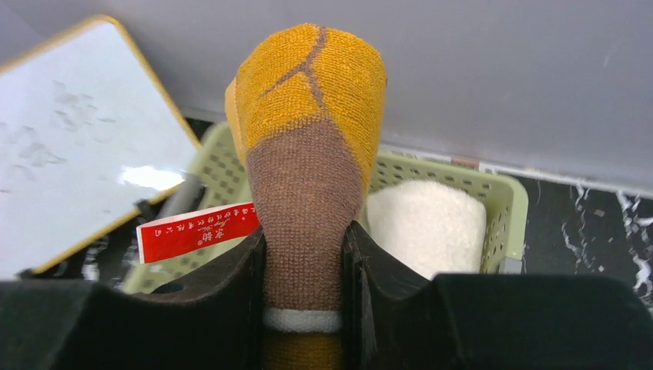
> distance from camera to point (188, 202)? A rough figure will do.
Its depth is about 33 cm.
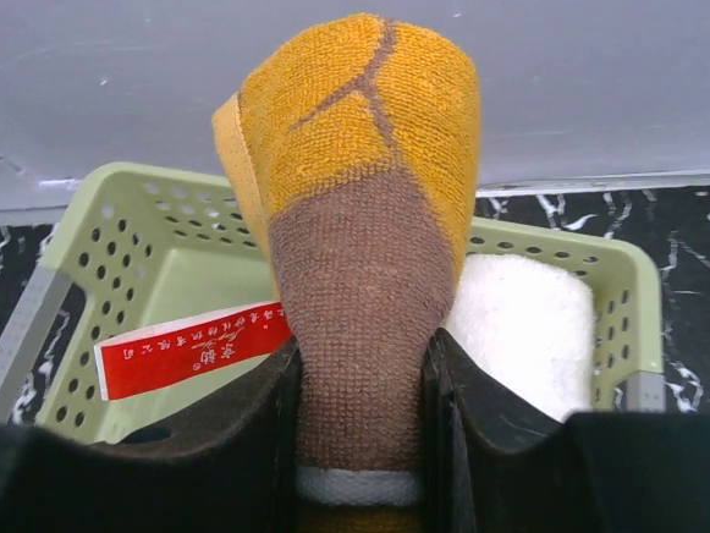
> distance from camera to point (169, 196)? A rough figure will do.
Its depth is about 30 cm.
